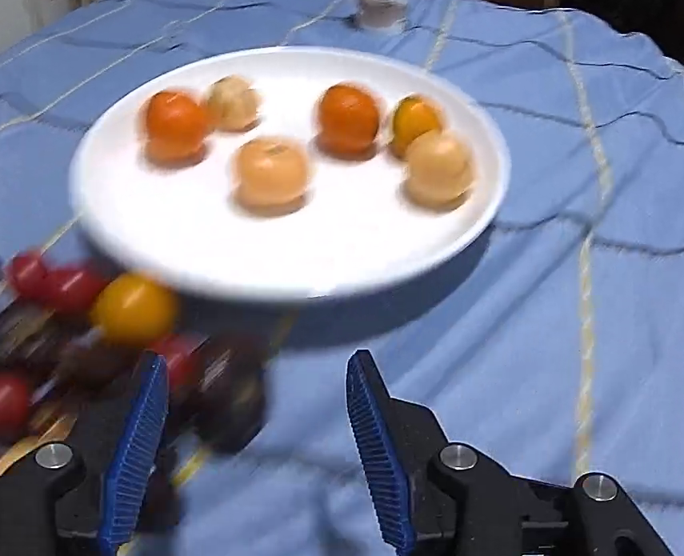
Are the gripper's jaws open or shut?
Open
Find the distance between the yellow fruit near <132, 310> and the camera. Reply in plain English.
Somewhere near 7.6 inches.
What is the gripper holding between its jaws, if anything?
Nothing
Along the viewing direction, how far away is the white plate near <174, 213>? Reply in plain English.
That's 10.6 inches.
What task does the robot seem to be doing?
It seems to be sorting round orange and yellow fruit onto a plate.
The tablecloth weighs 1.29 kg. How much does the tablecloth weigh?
1.29 kg
